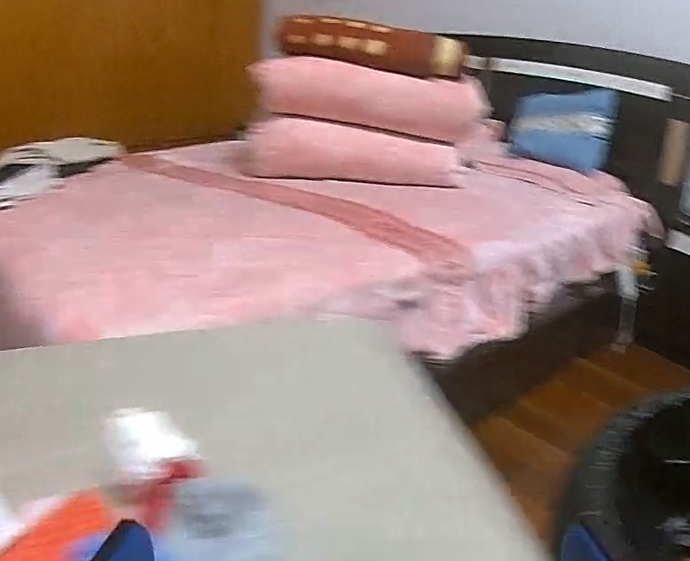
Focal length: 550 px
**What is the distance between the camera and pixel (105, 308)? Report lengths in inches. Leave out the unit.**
25.7

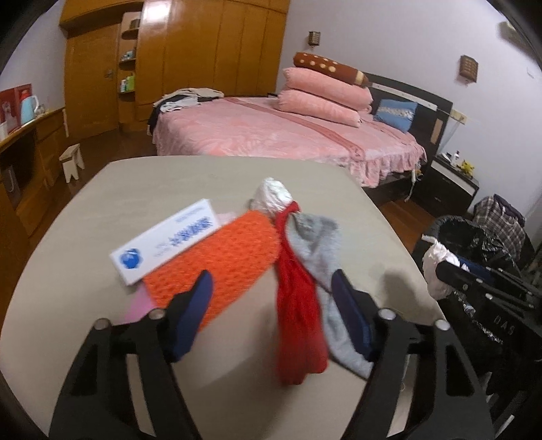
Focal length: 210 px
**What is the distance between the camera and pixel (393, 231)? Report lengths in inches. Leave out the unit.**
12.1

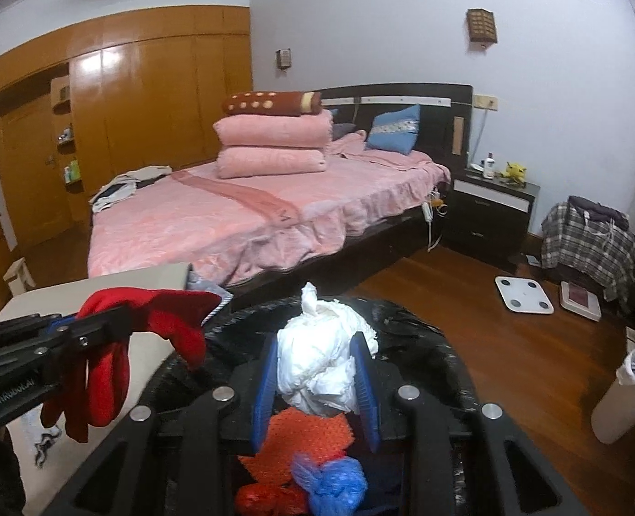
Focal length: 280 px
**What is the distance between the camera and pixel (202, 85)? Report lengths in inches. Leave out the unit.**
108.8

